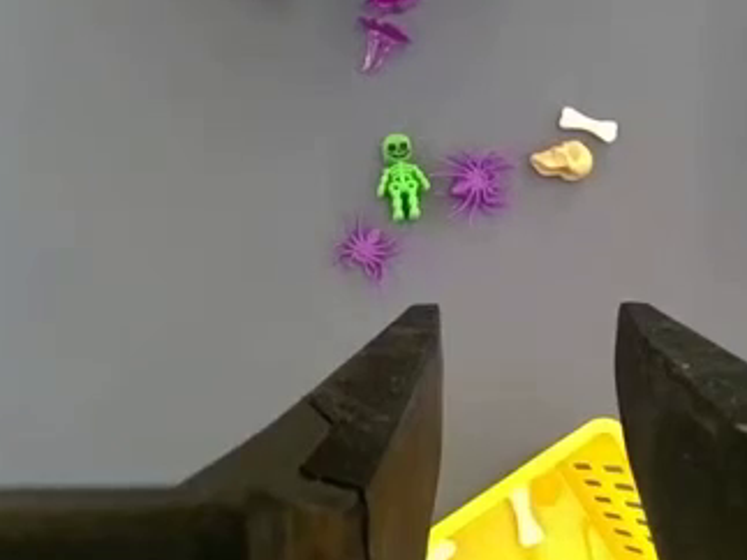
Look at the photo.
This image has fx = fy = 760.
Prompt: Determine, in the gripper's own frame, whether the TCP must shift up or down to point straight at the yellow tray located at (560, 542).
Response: down

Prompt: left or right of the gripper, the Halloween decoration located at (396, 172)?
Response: left

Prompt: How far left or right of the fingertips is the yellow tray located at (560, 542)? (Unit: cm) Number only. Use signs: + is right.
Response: 2.6

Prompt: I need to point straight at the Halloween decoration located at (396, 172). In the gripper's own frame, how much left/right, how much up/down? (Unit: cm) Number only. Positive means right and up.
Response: [-3.8, -3.3]

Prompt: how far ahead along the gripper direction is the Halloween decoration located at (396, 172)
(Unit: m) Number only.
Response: 0.191

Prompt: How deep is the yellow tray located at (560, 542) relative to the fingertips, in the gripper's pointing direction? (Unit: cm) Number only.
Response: 13.2

